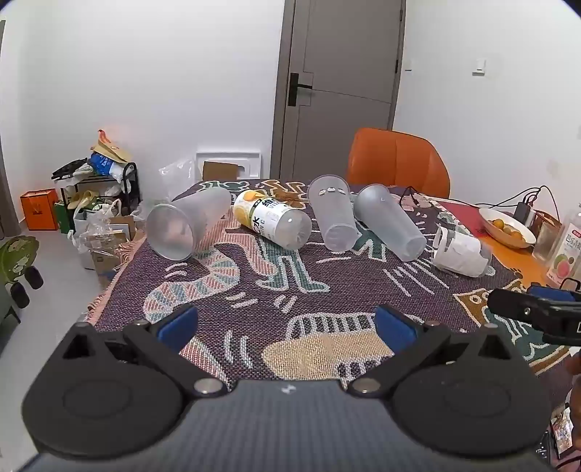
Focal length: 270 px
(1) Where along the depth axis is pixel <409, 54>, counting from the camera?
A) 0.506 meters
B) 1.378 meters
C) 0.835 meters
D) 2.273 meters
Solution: B
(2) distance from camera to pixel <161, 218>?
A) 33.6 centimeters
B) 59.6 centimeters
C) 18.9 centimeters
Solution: A
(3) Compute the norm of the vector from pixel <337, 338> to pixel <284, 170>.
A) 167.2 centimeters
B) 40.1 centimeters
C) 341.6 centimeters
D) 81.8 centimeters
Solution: A
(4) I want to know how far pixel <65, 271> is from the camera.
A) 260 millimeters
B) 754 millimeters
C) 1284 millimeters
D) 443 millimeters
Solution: C
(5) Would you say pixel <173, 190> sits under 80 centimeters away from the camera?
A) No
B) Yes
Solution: A
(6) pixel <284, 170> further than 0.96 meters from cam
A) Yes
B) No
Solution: A
